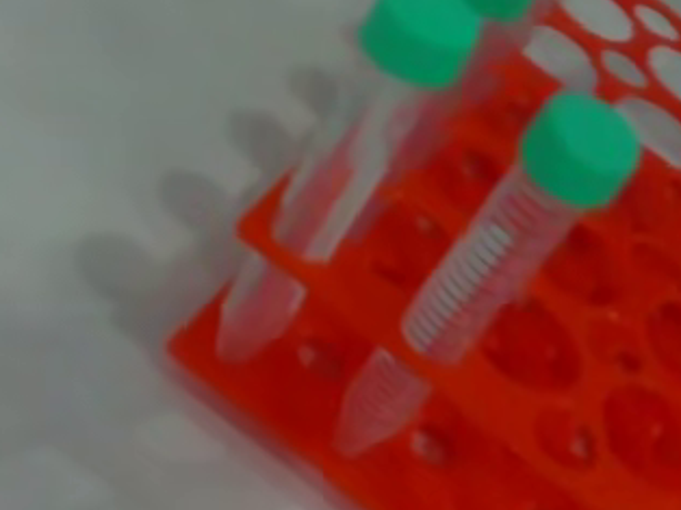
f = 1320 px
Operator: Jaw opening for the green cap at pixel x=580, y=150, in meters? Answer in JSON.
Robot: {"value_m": 0.020}
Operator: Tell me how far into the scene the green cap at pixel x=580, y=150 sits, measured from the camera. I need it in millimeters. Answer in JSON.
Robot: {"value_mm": 242}
